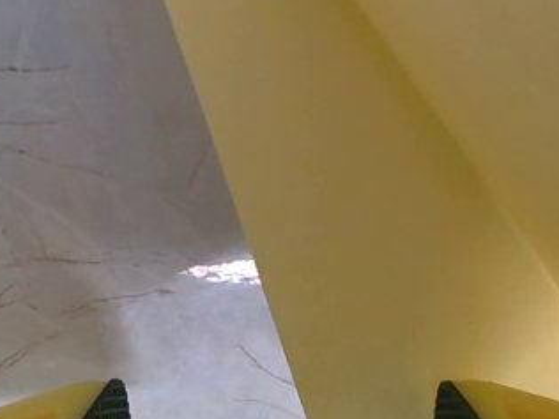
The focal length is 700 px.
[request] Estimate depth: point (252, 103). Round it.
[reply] 3 in
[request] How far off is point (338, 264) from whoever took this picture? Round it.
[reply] 4 in
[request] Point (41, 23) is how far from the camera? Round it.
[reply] 3 in
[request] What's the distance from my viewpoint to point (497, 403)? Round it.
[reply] 3 in
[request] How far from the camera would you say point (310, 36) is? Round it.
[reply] 3 in
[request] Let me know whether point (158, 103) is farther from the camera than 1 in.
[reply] yes
